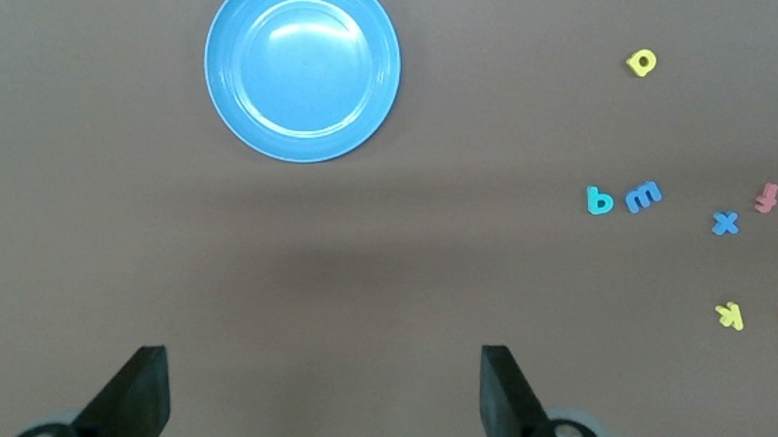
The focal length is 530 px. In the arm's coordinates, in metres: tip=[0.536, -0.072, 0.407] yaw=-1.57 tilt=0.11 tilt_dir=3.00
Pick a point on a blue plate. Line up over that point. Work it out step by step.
Blue plate: at (302, 62)
Spot straight below the gripper: (355, 143)
Error right in the picture ≈ -0.054 m
Error up in the picture ≈ 0.083 m
Picture right, in the arm's axes = (cos(yaw), sin(yaw)) = (cos(-1.57), sin(-1.57)) = (0.001, -1.000)
Picture up, in the arm's axes = (-sin(yaw), cos(yaw)) = (1.000, 0.001)
Move = error right · picture right + error up · picture up = -0.054 · (0.001, -1.000) + 0.083 · (1.000, 0.001) = (0.083, 0.054) m
New position = tip + move = (0.536, -0.072) + (0.083, 0.054) = (0.619, -0.018) m
Length of the move = √(0.083² + 0.054²) = 0.099 m
Lined up before moving (within 0.02 m)? 0.099 ≥ 0.02, so no
